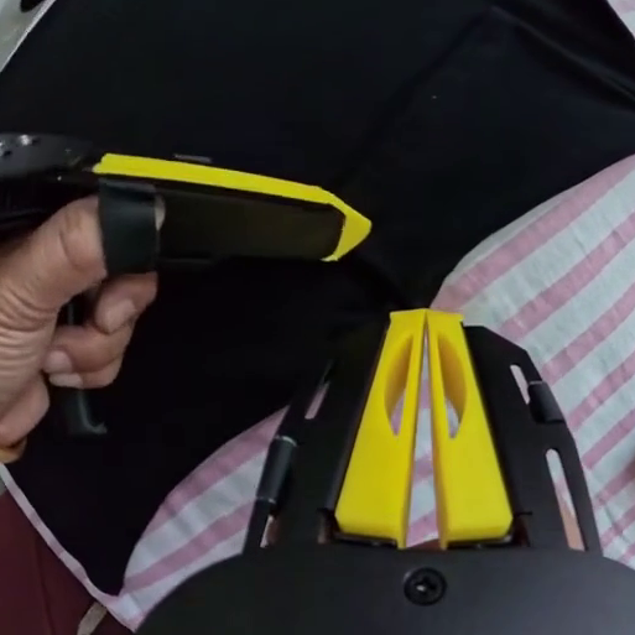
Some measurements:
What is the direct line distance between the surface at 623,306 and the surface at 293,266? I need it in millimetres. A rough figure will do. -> Around 244 mm.
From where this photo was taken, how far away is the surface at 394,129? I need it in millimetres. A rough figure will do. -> Around 208 mm.
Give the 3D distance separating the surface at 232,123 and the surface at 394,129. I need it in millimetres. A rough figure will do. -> Around 116 mm.
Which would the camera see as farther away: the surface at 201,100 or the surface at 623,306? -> The surface at 201,100.
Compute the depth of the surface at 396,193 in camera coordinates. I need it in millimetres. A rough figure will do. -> Around 209 mm.
